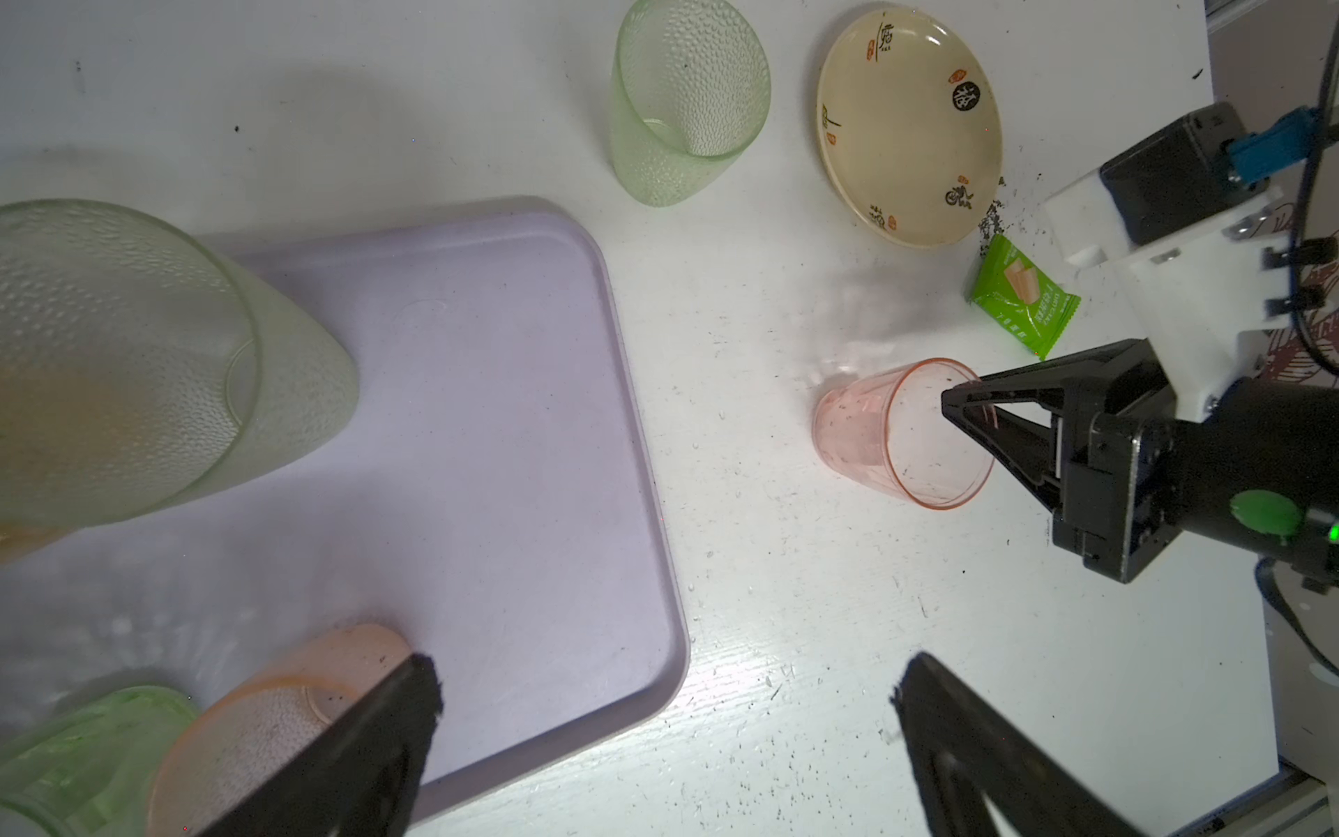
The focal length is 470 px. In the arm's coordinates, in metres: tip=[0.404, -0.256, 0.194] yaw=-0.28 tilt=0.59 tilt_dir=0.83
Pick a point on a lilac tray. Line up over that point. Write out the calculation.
Lilac tray: at (467, 524)
Going straight down, the gripper lands at: (571, 523)
Error right in the picture ~ -0.054 m
Error up in the picture ~ 0.002 m
Picture right, in the arm's axes = (cos(yaw), sin(yaw)) = (cos(-0.28), sin(-0.28)) = (0.961, -0.276)
Picture up, in the arm's axes = (-sin(yaw), cos(yaw)) = (0.276, 0.961)
Move = error right * picture right + error up * picture up = -0.054 * (0.961, -0.276) + 0.002 * (0.276, 0.961) = (-0.051, 0.017) m
Goal = tip + move = (0.404, -0.256) + (-0.051, 0.017) = (0.353, -0.239) m
Length of the move = sqrt((-0.051)**2 + 0.017**2) = 0.054 m
Lined up before moving (within 0.02 m)? 0.054 >= 0.02, so no
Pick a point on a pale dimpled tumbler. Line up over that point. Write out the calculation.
Pale dimpled tumbler: at (690, 30)
Going straight down, the gripper lands at: (571, 523)
Error right in the picture ~ 0.048 m
Error up in the picture ~ 0.228 m
Picture right, in the arm's axes = (cos(yaw), sin(yaw)) = (cos(-0.28), sin(-0.28)) = (0.961, -0.276)
Picture up, in the arm's axes = (-sin(yaw), cos(yaw)) = (0.276, 0.961)
Move = error right * picture right + error up * picture up = 0.048 * (0.961, -0.276) + 0.228 * (0.276, 0.961) = (0.109, 0.206) m
Goal = tip + move = (0.404, -0.256) + (0.109, 0.206) = (0.513, -0.050) m
Length of the move = sqrt(0.109**2 + 0.206**2) = 0.233 m
Lined up before moving (within 0.02 m)? 0.233 >= 0.02, so no
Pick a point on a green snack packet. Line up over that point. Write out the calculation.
Green snack packet: at (1015, 291)
Going straight down, the gripper lands at: (571, 523)
Error right in the picture ~ 0.311 m
Error up in the picture ~ 0.141 m
Picture right, in the arm's axes = (cos(yaw), sin(yaw)) = (cos(-0.28), sin(-0.28)) = (0.961, -0.276)
Picture up, in the arm's axes = (-sin(yaw), cos(yaw)) = (0.276, 0.961)
Move = error right * picture right + error up * picture up = 0.311 * (0.961, -0.276) + 0.141 * (0.276, 0.961) = (0.338, 0.050) m
Goal = tip + move = (0.404, -0.256) + (0.338, 0.050) = (0.742, -0.206) m
Length of the move = sqrt(0.338**2 + 0.050**2) = 0.342 m
Lined up before moving (within 0.02 m)? 0.342 >= 0.02, so no
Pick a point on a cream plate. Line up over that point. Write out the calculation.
Cream plate: at (909, 117)
Going straight down, the gripper lands at: (571, 523)
Error right in the picture ~ 0.232 m
Error up in the picture ~ 0.256 m
Picture right, in the arm's axes = (cos(yaw), sin(yaw)) = (cos(-0.28), sin(-0.28)) = (0.961, -0.276)
Picture up, in the arm's axes = (-sin(yaw), cos(yaw)) = (0.276, 0.961)
Move = error right * picture right + error up * picture up = 0.232 * (0.961, -0.276) + 0.256 * (0.276, 0.961) = (0.294, 0.182) m
Goal = tip + move = (0.404, -0.256) + (0.294, 0.182) = (0.698, -0.074) m
Length of the move = sqrt(0.294**2 + 0.182**2) = 0.346 m
Lined up before moving (within 0.02 m)? 0.346 >= 0.02, so no
